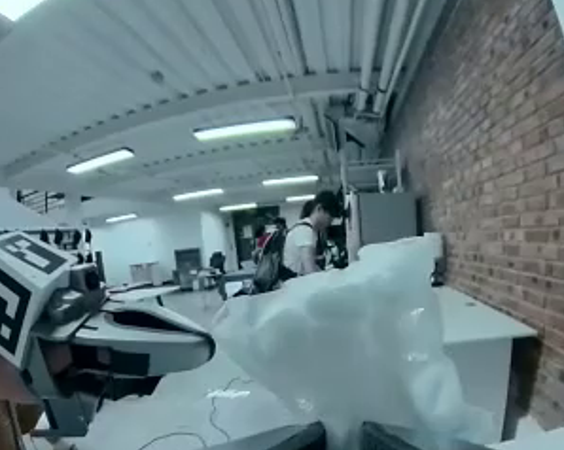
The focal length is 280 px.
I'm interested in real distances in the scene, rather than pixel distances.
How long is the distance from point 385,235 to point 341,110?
6.241 feet

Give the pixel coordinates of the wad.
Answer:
(347, 328)

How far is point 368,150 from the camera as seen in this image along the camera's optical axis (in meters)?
3.747

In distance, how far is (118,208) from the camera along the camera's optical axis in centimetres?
465.2

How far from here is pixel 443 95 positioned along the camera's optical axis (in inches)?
63.27

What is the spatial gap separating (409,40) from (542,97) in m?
1.322

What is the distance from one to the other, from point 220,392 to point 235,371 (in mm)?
366

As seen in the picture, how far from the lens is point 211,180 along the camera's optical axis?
4.357 metres

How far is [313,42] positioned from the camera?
8.000 feet

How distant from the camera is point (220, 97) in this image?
3.132 m

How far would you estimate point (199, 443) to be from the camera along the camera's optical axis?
1.381 metres

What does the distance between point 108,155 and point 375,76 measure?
3342 millimetres

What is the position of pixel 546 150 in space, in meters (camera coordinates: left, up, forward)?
(-0.844, 0.300, 0.707)

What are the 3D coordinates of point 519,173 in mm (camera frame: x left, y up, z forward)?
(-886, 247, 874)

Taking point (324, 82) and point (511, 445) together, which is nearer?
point (511, 445)

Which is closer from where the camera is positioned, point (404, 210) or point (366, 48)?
point (366, 48)

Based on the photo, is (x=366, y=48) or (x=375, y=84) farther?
(x=375, y=84)

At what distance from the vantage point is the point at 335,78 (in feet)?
9.442
